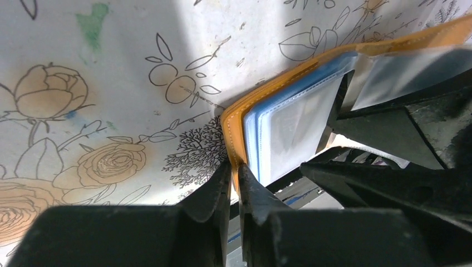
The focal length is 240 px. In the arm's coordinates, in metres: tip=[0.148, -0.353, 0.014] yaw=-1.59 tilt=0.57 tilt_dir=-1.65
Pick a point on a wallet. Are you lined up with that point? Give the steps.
Wallet: at (448, 34)
Where the gripper would land: (230, 162)
Offset right in the image ≈ 0.120 m
Offset up in the image ≈ 0.063 m
Image right, in the arm's axes = (cos(yaw), sin(yaw)) = (cos(-1.59), sin(-1.59)) = (-0.019, -1.000)
Image up, in the arm's axes = (-sin(yaw), cos(yaw)) = (1.000, -0.019)
Move = offset right × image right + offset up × image up = 0.120 × (-0.019, -1.000) + 0.063 × (1.000, -0.019) = (0.061, -0.121) m
New position = tip + move = (0.148, -0.353) + (0.061, -0.121) = (0.209, -0.474) m
Length of the move = √(0.061² + (-0.121)²) = 0.136 m
Lined up (within 0.02 m)? 0.136 ≥ 0.02, so no
